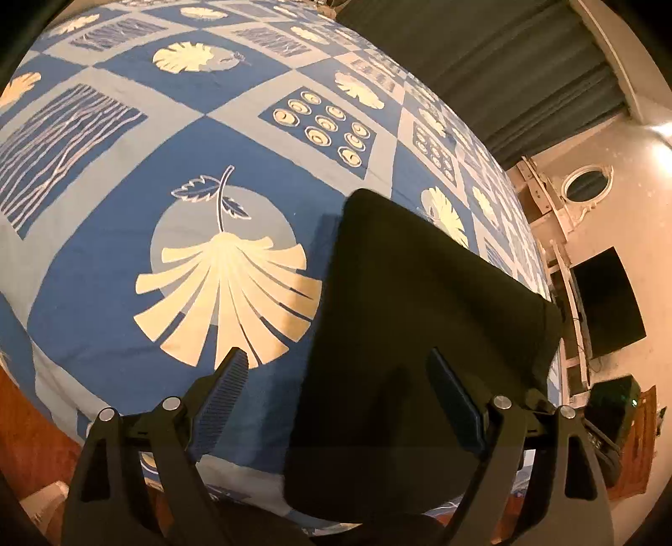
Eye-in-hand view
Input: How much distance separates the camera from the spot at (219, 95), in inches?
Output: 8.2 inches.
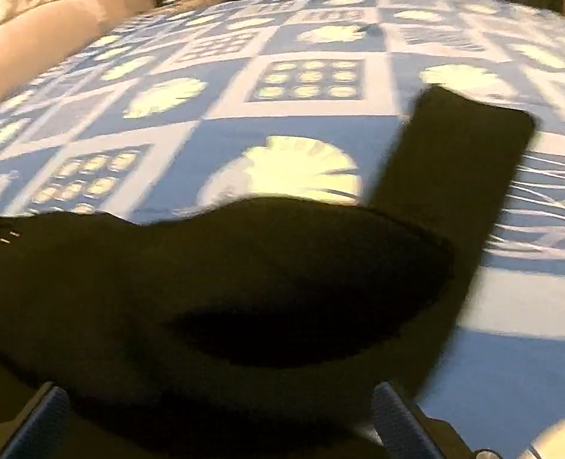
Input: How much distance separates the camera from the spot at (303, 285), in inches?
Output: 5.9 inches.
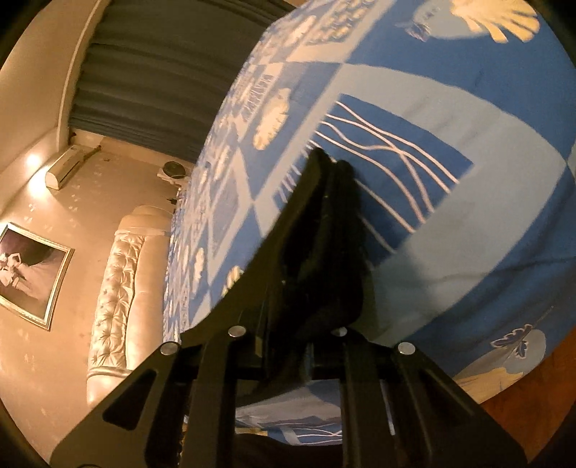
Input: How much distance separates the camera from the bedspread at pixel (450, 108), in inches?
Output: 3.2 inches.
